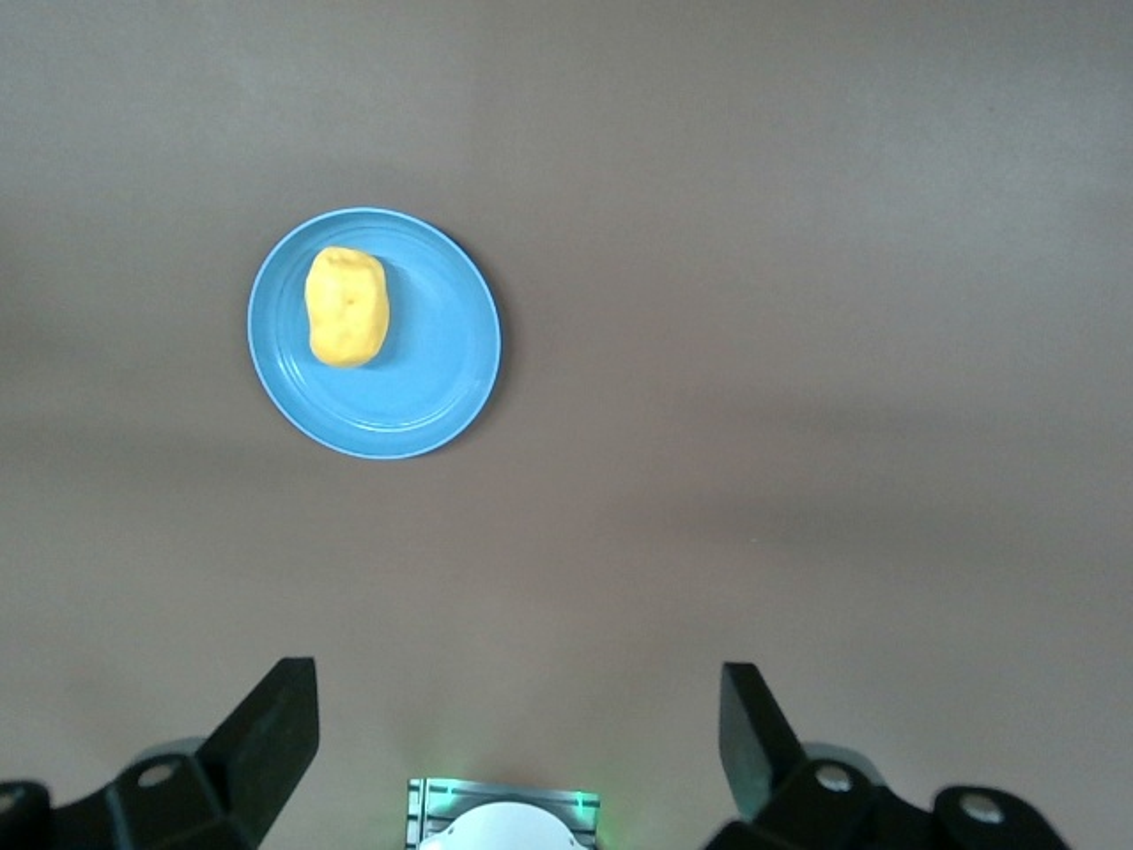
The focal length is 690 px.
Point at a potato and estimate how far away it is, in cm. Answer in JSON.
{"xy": [347, 305], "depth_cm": 49.9}
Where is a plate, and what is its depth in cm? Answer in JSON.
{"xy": [423, 363], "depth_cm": 55.9}
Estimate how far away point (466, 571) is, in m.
0.615
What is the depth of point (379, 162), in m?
0.519
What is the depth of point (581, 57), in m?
0.497
